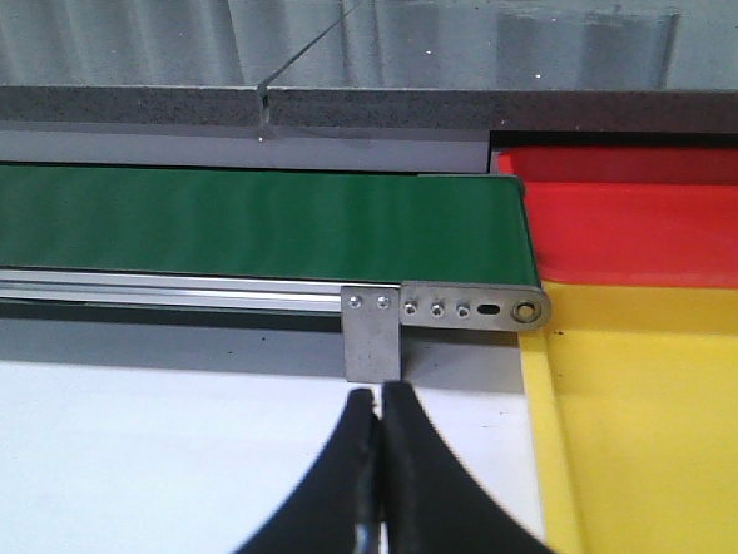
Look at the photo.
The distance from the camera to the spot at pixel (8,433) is 35.1 centimetres.
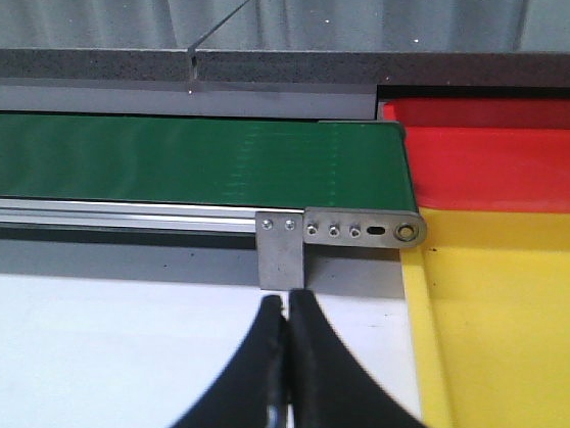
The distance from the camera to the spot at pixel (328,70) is 58.5 centimetres.
